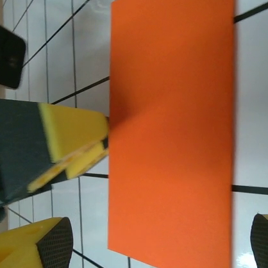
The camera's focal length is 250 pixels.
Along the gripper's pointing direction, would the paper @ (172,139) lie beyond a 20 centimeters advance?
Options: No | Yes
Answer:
No
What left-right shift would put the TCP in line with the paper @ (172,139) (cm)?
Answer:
0.9 centimeters right
